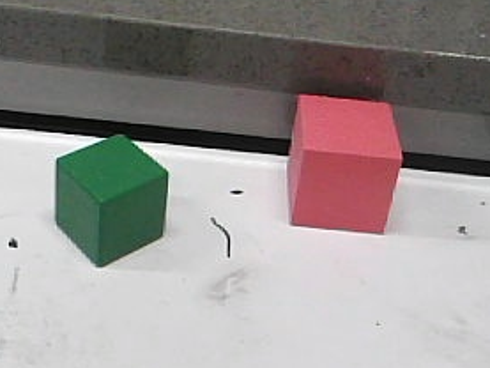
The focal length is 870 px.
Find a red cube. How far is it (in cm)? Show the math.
Location: (344, 168)
Opposite edges: (338, 229), (351, 99)
Size in the image = √((351 − 338)² + (229 − 99)²) = 131 px
Physical size ≈ 8.2 cm
Depth = focal length × physical size / size in the image = 870 × 8.2 / 131 = 54.5 cm
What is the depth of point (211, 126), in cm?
59.8
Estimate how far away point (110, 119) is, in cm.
59.9
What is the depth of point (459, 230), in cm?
55.2
